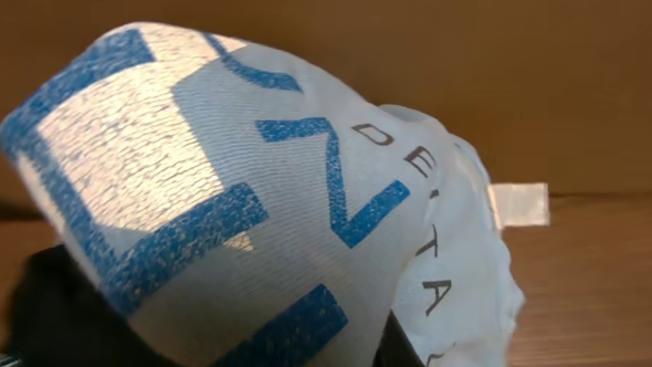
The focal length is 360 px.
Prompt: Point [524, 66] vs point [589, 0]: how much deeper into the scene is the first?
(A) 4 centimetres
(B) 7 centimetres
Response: A

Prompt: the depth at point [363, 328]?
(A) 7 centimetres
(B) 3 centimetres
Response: A

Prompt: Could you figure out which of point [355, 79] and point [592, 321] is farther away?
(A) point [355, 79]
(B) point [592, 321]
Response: B

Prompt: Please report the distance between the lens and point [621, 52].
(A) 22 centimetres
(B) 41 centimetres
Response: A

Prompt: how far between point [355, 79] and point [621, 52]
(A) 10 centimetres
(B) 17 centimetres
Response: B

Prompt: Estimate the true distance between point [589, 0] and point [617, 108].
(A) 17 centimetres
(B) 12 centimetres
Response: B

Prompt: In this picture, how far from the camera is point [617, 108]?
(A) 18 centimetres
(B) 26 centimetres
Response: B

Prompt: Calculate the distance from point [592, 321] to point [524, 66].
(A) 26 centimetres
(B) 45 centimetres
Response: A

